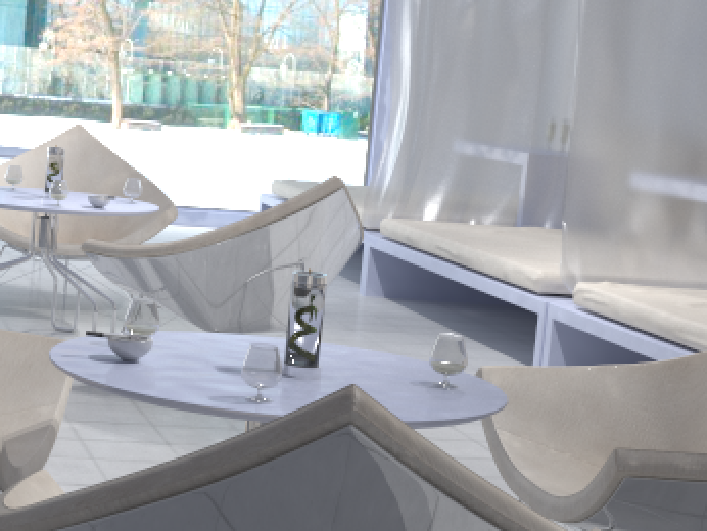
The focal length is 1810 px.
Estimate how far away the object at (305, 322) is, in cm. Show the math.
Endpoints: (311, 271), (300, 368)
Actual size ≈ 17.5 cm
Apparent size = √((311 − 300)² + (368 − 271)²) = 98 px
Depth = focal length × actual size / apparent size = 1810 × 17.5 / 98 = 323.2 cm
